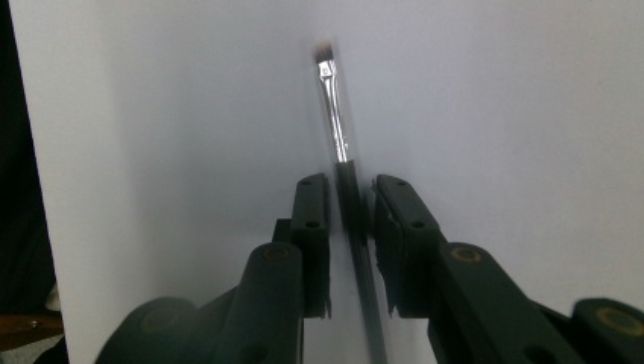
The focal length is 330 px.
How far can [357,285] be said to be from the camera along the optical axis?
4.56 inches

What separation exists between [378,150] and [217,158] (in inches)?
2.06

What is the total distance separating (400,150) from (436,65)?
28mm

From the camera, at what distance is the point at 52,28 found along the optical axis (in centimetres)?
10.0

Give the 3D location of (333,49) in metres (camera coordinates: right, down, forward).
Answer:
(0.004, -0.040, 0.100)

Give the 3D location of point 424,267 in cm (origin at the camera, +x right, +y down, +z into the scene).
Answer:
(2.2, 1.8, 7.0)

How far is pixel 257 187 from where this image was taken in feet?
0.36

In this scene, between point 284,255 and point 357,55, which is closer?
point 284,255

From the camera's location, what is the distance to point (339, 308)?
0.388 ft

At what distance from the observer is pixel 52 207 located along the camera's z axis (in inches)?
4.38

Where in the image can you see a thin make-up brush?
[334,106]

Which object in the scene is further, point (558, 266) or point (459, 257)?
point (558, 266)

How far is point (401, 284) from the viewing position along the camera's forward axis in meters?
0.07

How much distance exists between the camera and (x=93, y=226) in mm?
113

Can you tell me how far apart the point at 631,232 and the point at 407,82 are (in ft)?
0.30

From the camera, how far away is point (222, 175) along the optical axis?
10.9cm

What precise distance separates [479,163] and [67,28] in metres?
0.14
